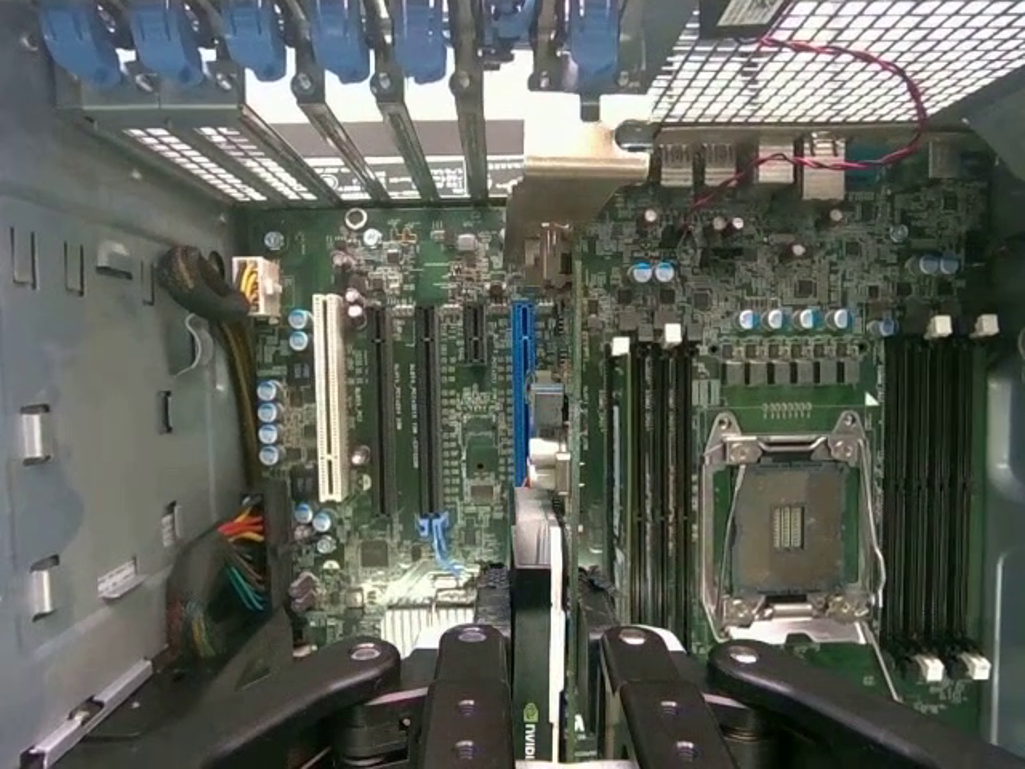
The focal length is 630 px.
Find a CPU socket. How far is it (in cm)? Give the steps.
Pixel: (791, 556)
Opposite edges: (791, 434), (791, 635)
Span in the image = 635 − 434 = 201 px
Actual span ≈ 8.7 cm
Distance from the camera = focal length × actual span / span in the image = 630 × 8.7 / 201 = 27.3 cm
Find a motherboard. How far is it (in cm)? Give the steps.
Pixel: (759, 356)
Opposite edges: (261, 460), (978, 439)
Span in the image = √((978 − 261)² + (460 − 439)²) = 717 px
Actual span ≈ 31.2 cm
Distance from the camera = focal length × actual span / span in the image = 630 × 31.2 / 717 = 27.4 cm
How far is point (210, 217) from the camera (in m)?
0.246
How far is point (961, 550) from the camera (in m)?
0.278
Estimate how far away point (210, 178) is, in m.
0.222
